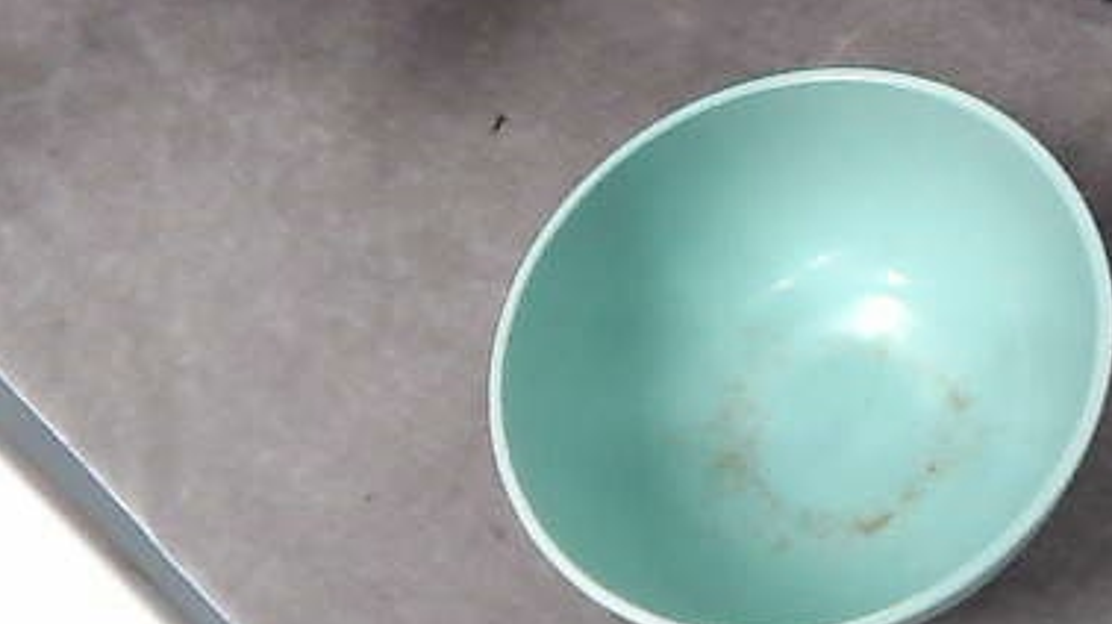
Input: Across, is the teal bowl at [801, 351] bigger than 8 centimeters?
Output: Yes
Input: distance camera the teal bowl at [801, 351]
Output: 31.0 centimeters
